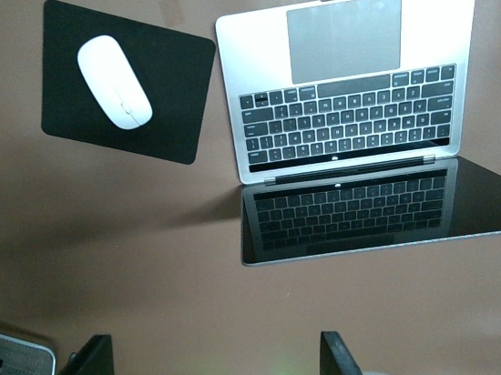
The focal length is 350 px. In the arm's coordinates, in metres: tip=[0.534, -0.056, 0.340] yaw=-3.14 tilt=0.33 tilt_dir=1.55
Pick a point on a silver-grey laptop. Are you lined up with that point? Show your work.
Silver-grey laptop: at (345, 83)
Where the gripper would land: (234, 150)
Error right in the picture ≈ 0.142 m
Error up in the picture ≈ 0.086 m
Picture right, in the arm's axes = (cos(yaw), sin(yaw)) = (cos(-3.14), sin(-3.14)) = (-1.000, -0.002)
Picture up, in the arm's axes = (-sin(yaw), cos(yaw)) = (0.002, -1.000)
Move = error right × picture right + error up × picture up = 0.142 × (-1.000, -0.002) + 0.086 × (0.002, -1.000) = (-0.142, -0.086) m
Goal = tip + move = (0.534, -0.056) + (-0.142, -0.086) = (0.392, -0.142) m
Length of the move = √((-0.142)² + (-0.086)²) = 0.166 m
Lined up (within 0.02 m)? 0.166 ≥ 0.02, so no
